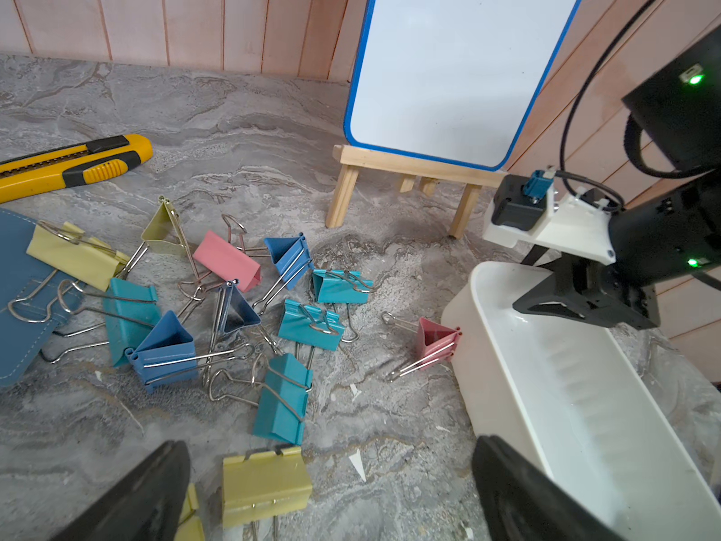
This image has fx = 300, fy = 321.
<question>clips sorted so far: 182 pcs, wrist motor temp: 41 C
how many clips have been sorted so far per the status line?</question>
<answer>182 pcs sorted</answer>
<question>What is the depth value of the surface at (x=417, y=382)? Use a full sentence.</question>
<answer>As far as I can tell, the surface at (x=417, y=382) is 274 millimeters from the camera.</answer>
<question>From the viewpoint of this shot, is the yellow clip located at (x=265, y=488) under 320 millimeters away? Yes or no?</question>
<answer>Yes.</answer>
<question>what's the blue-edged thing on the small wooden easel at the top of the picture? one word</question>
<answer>Whiteboard</answer>
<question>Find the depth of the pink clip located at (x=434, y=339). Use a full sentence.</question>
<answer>The pink clip located at (x=434, y=339) has a depth from the camera of 268 millimeters.</answer>
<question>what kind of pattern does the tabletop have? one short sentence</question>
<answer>It has a grey, marble-like pattern with swirling veins.</answer>
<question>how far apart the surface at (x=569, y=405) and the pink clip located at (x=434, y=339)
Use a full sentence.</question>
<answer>distance from the surface at (x=569, y=405) to the pink clip located at (x=434, y=339) is roughly 170 millimeters</answer>
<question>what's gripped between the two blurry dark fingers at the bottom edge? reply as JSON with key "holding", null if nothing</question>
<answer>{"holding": null}</answer>
